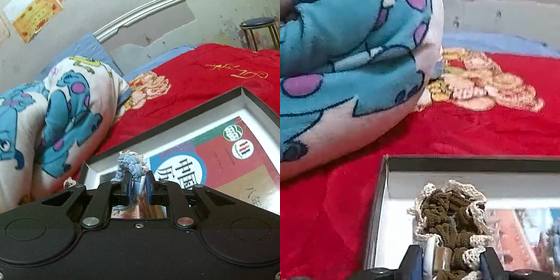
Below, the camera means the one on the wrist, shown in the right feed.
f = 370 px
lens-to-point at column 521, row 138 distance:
15.9 in.
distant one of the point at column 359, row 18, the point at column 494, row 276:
The point at column 359, row 18.
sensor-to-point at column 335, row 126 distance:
12.5 in.
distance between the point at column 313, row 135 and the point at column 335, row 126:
0.8 in.
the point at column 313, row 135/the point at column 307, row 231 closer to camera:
The point at column 307, row 231.
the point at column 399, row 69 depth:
13.8 in.
